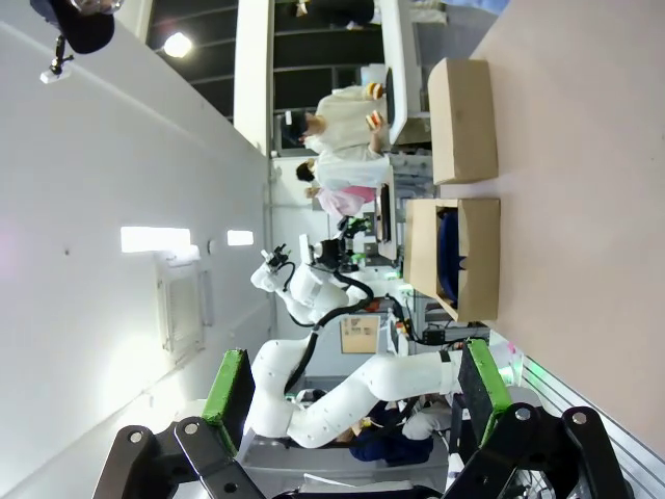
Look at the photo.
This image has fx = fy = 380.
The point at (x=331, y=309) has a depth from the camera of 116.9cm.
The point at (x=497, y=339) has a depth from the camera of 99.9cm.
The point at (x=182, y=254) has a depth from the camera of 311.7cm.
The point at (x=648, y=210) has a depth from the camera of 27.3cm.
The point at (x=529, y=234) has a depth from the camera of 55.8cm.
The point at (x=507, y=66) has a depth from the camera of 56.0cm.
